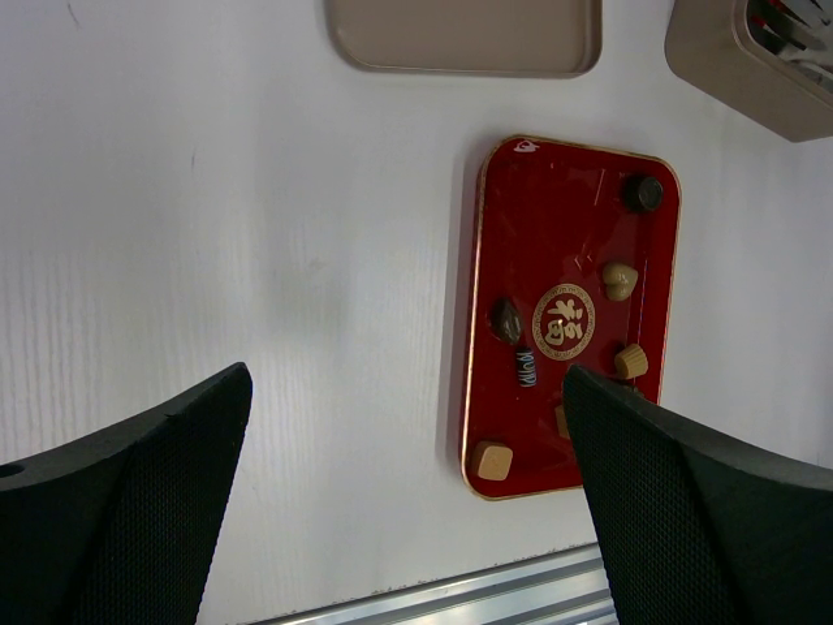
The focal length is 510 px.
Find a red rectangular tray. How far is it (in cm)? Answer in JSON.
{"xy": [553, 220], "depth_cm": 35.5}
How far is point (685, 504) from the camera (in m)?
0.08
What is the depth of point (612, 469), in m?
0.12
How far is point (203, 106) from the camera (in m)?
0.27
